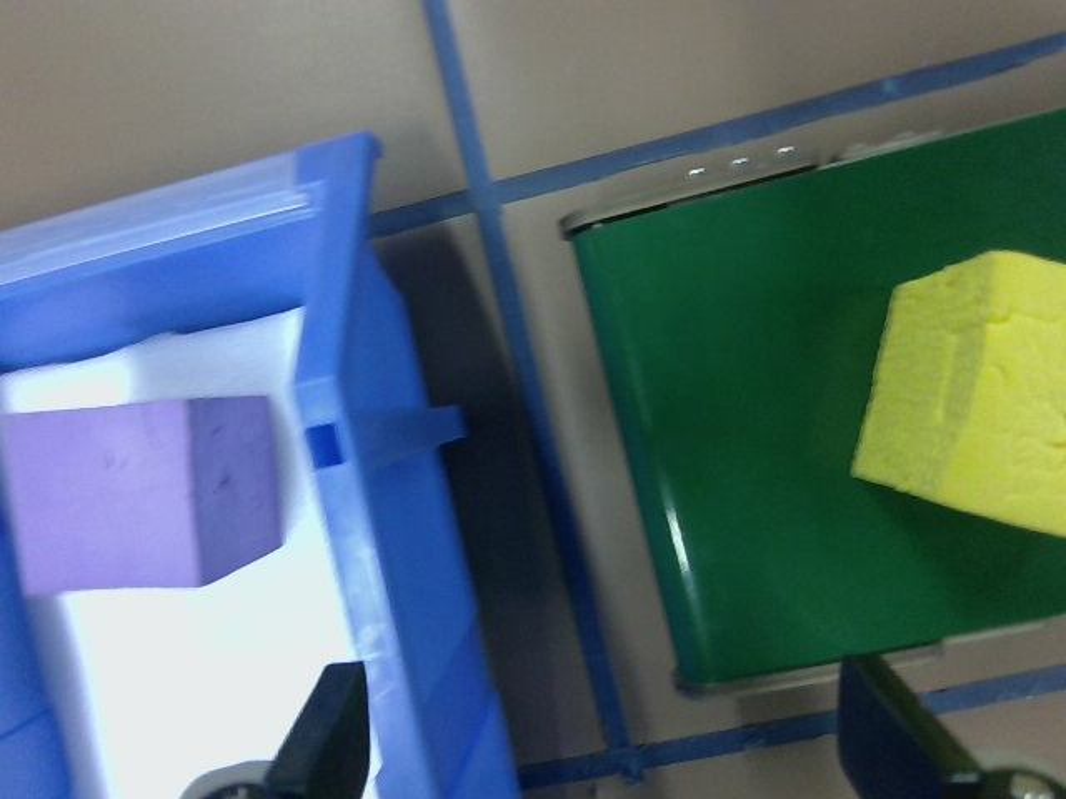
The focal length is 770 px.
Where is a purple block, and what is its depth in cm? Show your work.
Pixel: (145, 495)
Opposite edges: (134, 405), (151, 586)
Apparent size = √((151 - 134)² + (586 - 405)²) = 182 px
Physical size ≈ 5.5 cm
Depth = focal length × physical size / apparent size = 770 × 5.5 / 182 = 23.3 cm
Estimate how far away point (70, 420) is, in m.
0.237
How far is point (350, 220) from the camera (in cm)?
23.3
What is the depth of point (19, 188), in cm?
33.8
